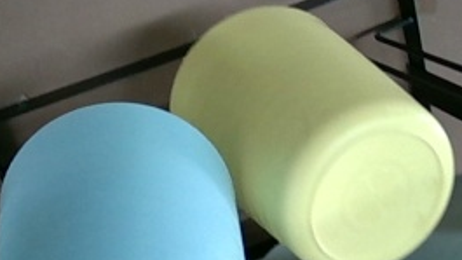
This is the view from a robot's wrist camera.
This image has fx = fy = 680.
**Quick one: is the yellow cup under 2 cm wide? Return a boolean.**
False

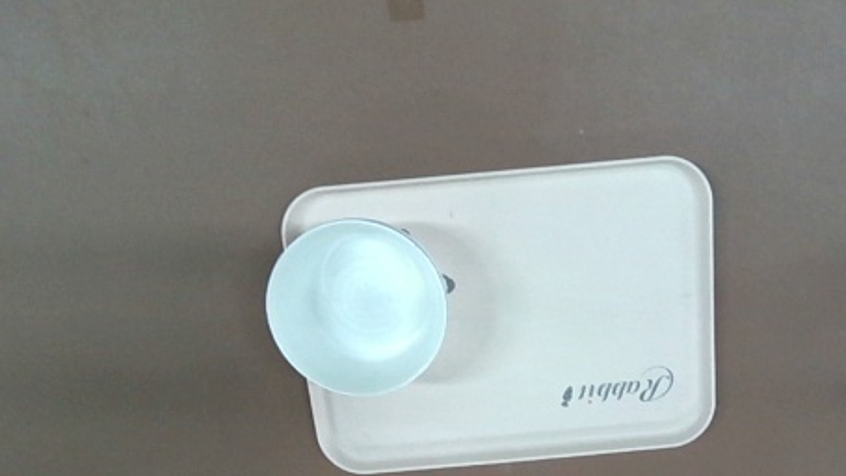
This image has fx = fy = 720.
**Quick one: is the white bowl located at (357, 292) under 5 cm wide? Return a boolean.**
False

